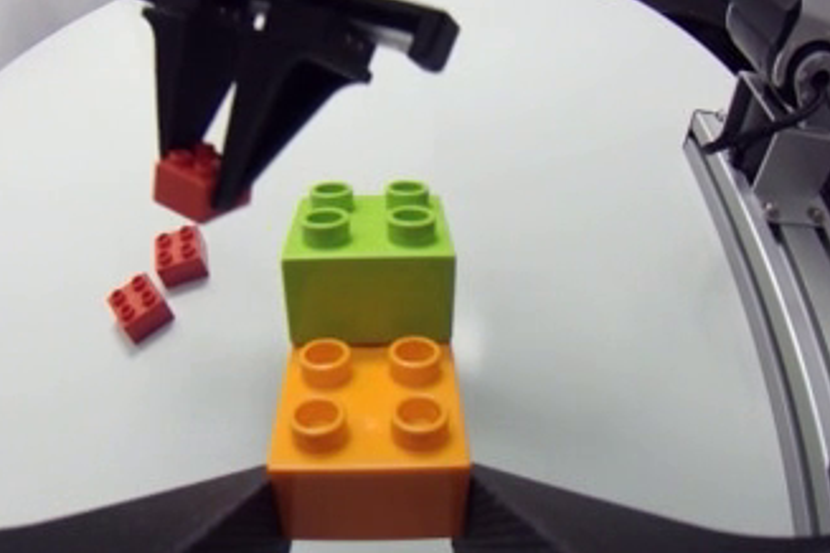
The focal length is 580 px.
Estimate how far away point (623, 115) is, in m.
0.421
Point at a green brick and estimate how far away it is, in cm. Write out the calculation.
Pixel: (369, 257)
Opposite edges: (282, 266), (455, 260)
Apparent size = sqrt((455 - 282)^2 + (266 - 260)^2) = 173 px
Actual size ≈ 3.0 cm
Distance from the camera = focal length * actual size / apparent size = 580 * 3.0 / 173 = 10.1 cm
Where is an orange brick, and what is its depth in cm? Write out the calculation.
Pixel: (369, 440)
Opposite edges: (272, 438), (465, 438)
Apparent size = 465 - 272 = 193 px
Actual size ≈ 3.1 cm
Distance from the camera = focal length * actual size / apparent size = 580 * 3.1 / 193 = 9.3 cm
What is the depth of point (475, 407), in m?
0.294
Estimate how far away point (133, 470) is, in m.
0.292
